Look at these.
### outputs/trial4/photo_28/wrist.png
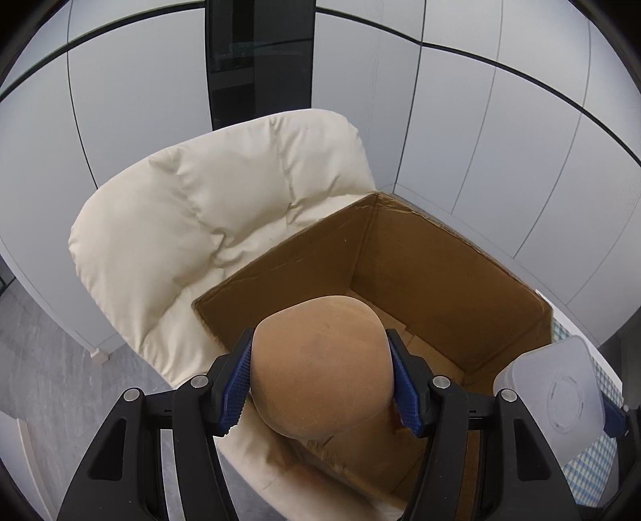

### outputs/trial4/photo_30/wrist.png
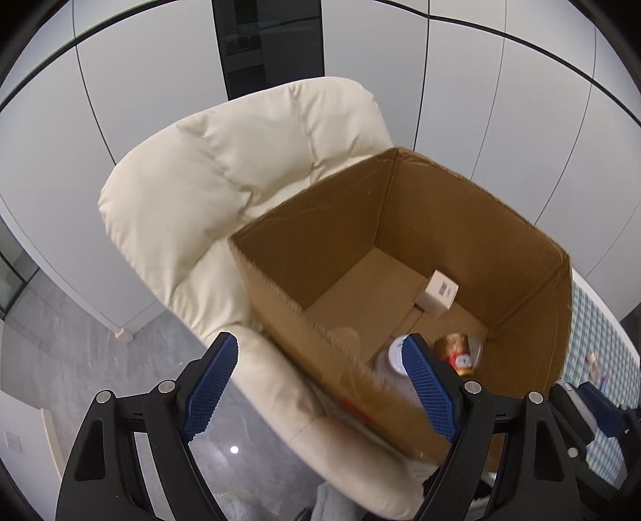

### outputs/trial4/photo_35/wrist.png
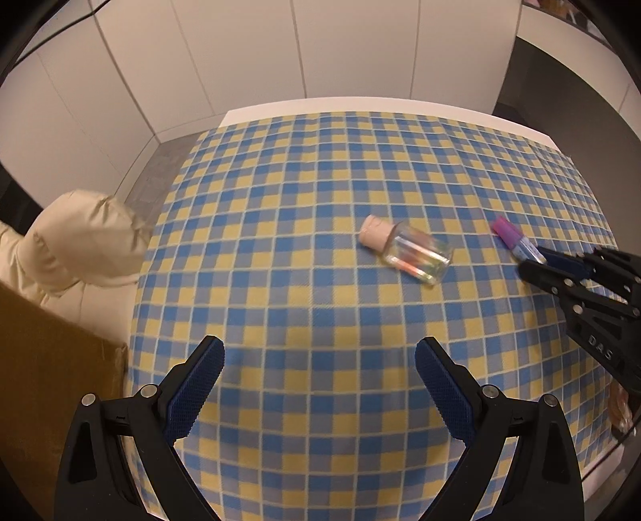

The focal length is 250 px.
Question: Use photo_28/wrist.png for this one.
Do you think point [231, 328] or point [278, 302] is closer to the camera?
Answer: point [231, 328]

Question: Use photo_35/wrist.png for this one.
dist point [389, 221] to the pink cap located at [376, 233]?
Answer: about 3.6 centimetres

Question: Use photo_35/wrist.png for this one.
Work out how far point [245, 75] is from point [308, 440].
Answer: about 120.9 centimetres

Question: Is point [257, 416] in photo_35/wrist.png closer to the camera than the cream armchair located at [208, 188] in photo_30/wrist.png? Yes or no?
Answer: yes

